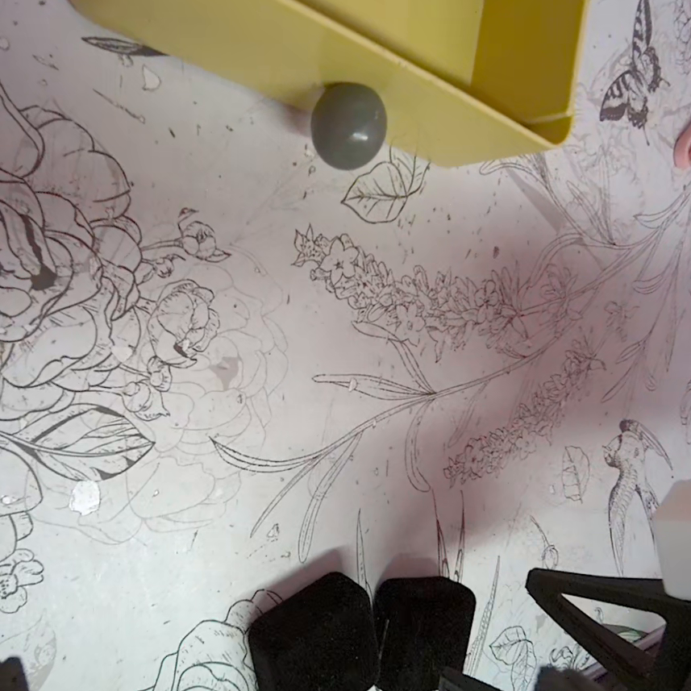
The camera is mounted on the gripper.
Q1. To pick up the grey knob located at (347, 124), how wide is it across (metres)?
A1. About 0.027 m.

